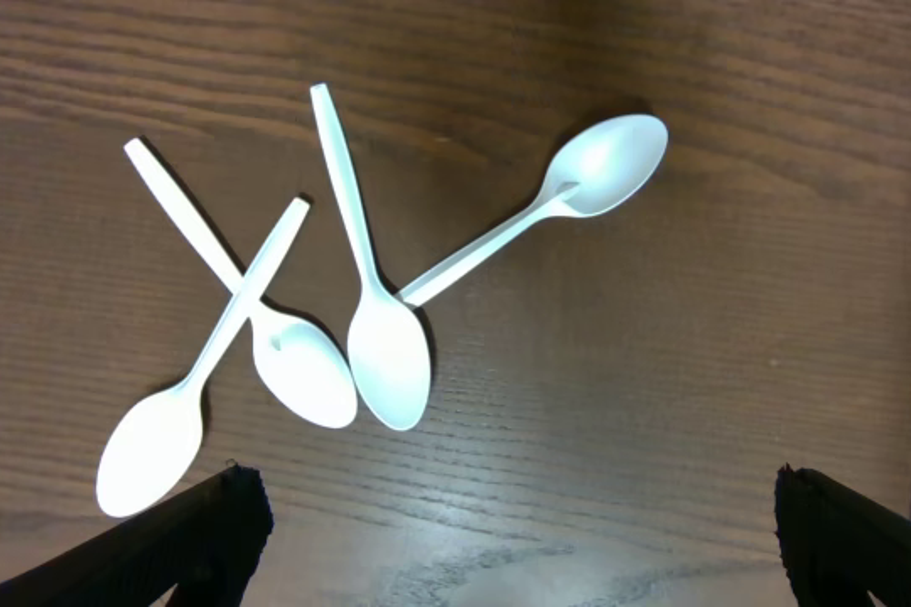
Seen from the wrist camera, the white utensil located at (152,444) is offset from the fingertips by 17.1 centimetres to the left.
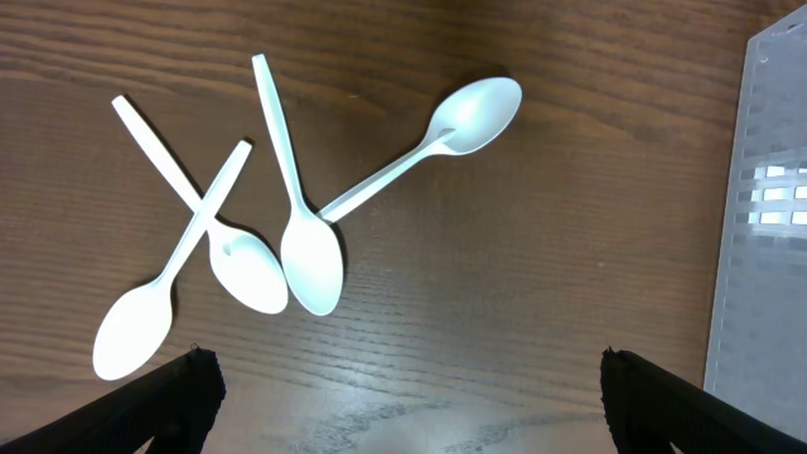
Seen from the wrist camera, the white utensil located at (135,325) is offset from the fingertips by 17.0 centimetres to the left.
